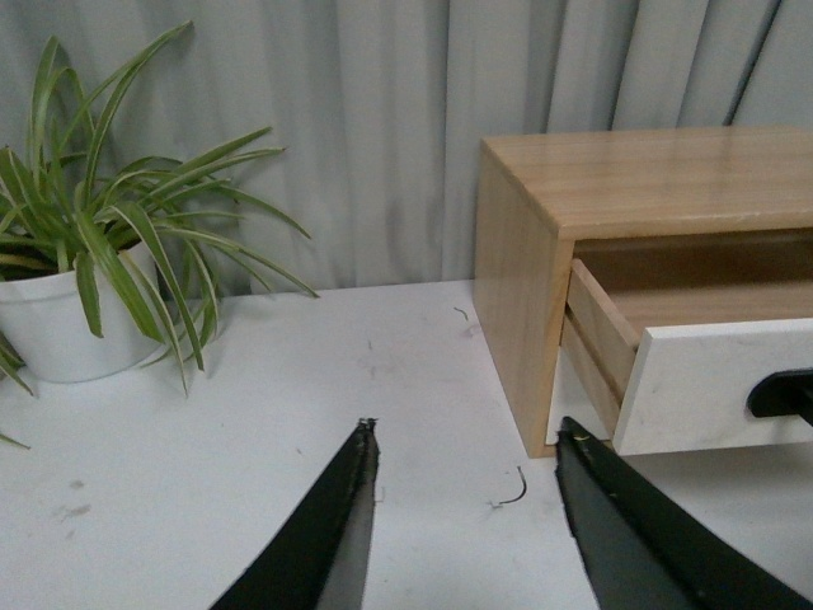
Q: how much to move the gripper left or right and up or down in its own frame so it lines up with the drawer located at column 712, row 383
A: Right by 14.1 centimeters and down by 8.3 centimeters.
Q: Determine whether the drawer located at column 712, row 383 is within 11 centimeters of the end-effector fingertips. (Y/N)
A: N.
